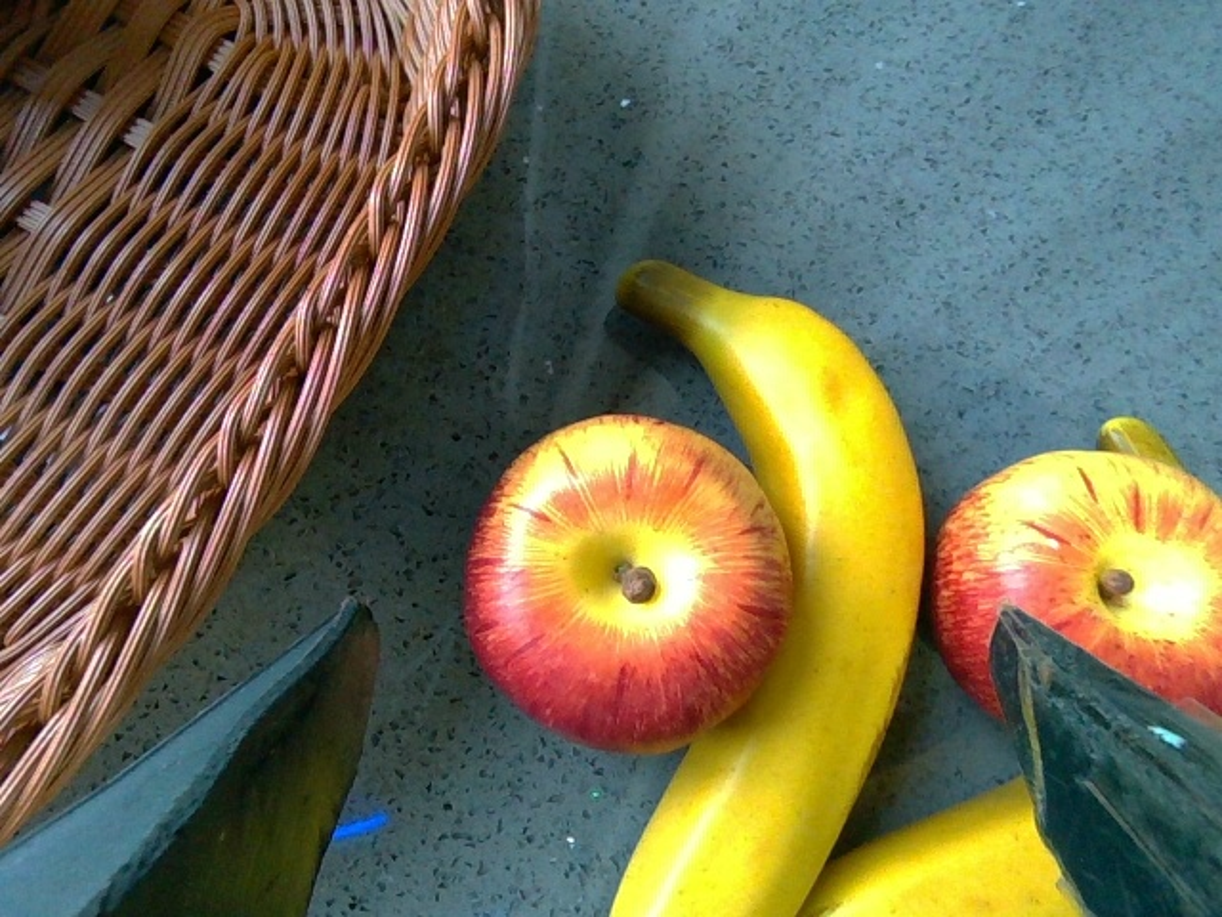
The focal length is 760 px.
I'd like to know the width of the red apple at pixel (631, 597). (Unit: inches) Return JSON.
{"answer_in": 2.6}
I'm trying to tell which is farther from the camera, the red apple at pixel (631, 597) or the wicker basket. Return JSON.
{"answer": "wicker basket"}
